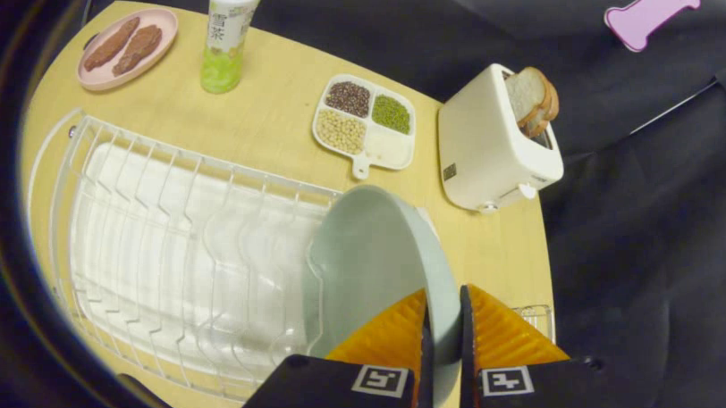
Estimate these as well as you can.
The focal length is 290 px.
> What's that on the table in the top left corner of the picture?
It's a pink oval plate with two brown pieces that look like cooked meat.
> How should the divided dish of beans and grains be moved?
Keep it level and move it slowly so that nothing spills out of its compartments.
> Compute the depth of the spot at pixel (616, 139) in camera coordinates. Measure in millimetres. Number only.
618
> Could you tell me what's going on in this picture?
A gripper with orange fingers is holding a pale green dish at a white wire rack on a light wood-coloured table, with some food and a toaster nearby.
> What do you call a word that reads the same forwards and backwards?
A palindrome
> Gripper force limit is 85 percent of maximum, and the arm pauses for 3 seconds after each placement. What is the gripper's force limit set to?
The gripper force limit is 85 percent of maximum.
